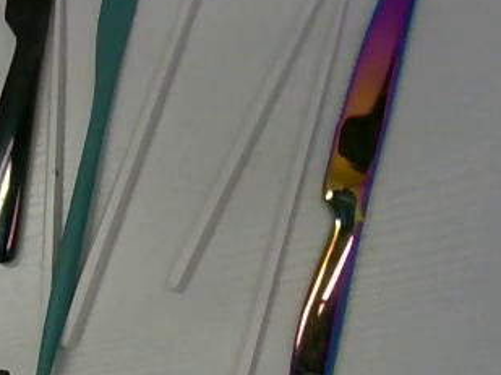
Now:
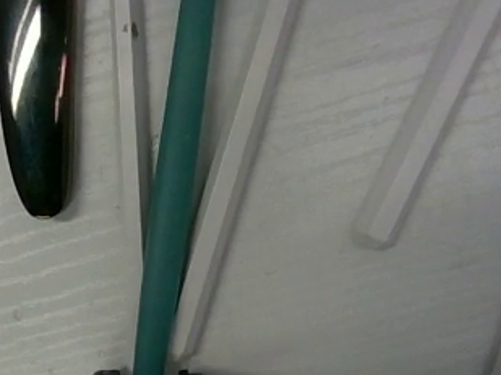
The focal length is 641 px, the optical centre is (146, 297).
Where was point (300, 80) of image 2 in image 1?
[139, 203]
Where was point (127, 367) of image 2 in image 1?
[36, 351]
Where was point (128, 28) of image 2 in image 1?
[54, 171]
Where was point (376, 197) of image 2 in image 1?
[176, 264]
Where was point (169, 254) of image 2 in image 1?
[66, 287]
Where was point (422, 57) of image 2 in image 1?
[199, 197]
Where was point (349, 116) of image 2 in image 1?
[163, 222]
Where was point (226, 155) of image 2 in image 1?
[99, 237]
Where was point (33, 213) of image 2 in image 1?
out of view
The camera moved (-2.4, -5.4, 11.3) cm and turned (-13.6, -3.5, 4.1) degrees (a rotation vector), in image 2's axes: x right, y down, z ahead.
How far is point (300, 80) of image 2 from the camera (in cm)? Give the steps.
In image 1: (139, 203)
Lens distortion: small
Corrected for the turn = (139, 203) rotated by (13.6, 3.5, -4.1) degrees = (166, 38)
Parallax in x = 166 − 300 = -134 px
Pixels from centre = 166 − 146 = 20 px
Depth = (focal length × move right − pixels from centre × move ahead) / parallax = (641 × (-2.4) − 20 × 11.3) / (-134) = (-1538.4 − 226) / (-134) = -1764.4 / (-134) = 13.2 cm
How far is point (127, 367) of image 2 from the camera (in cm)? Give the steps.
In image 1: (36, 351)
Lens distortion: small
Corrected for the turn = (36, 351) rotated by (13.6, 3.5, -4.1) degrees = (74, 205)
Parallax in y = 205 − 367 = -162 px
Pixels from centre = 205 − 297 = -92 px
Depth = (focal length × move down − pixels from centre × move ahead) / parallax = (641 × (-5.4) − (-92) × 11.3) / (-162) = (-3461.4 − (-1039.6)) / (-162) = -2421.8 / (-162) = 14.9 cm
